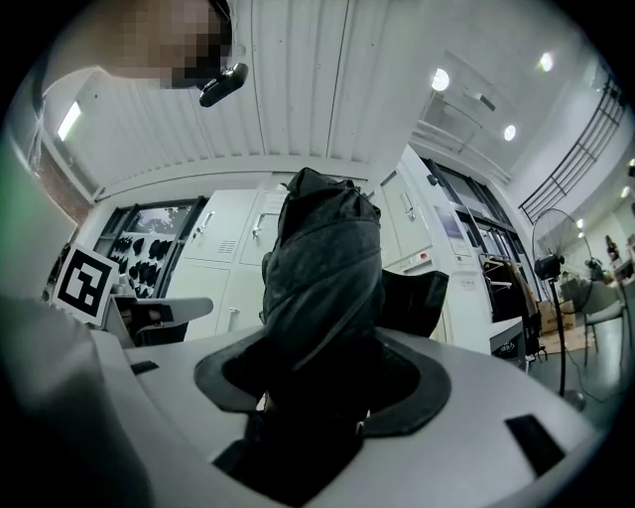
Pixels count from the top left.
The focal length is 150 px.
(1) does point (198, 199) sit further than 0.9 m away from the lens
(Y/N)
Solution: Y
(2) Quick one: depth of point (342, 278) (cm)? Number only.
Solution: 8.0
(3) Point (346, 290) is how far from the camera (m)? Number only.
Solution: 0.080
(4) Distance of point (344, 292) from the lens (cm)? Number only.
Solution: 7.9
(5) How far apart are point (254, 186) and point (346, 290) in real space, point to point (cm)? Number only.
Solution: 187.5
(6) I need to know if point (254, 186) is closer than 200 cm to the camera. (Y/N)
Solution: Y
